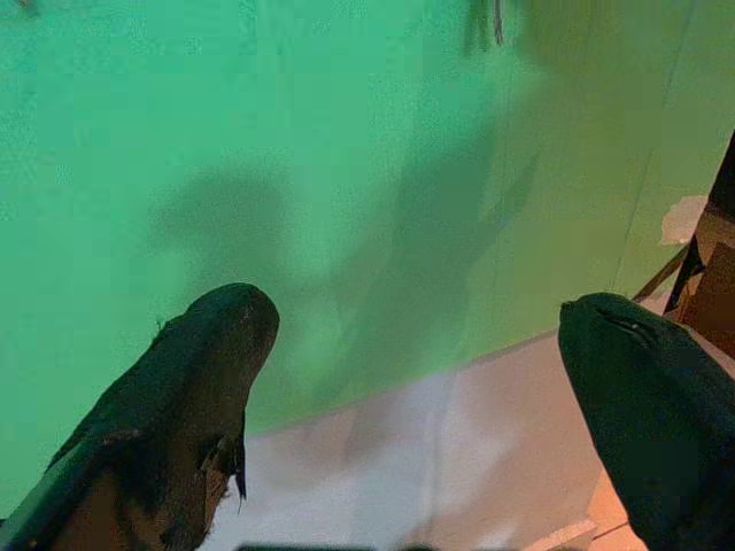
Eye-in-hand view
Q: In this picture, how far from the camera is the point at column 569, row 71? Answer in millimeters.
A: 279 millimeters
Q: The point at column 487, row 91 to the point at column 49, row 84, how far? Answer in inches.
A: 8.5 inches
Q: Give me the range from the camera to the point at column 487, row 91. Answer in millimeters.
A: 268 millimeters
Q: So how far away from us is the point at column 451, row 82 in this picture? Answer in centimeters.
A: 25.7 centimeters
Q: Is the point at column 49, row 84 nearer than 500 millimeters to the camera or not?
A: yes
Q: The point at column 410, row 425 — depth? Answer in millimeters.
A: 446 millimeters
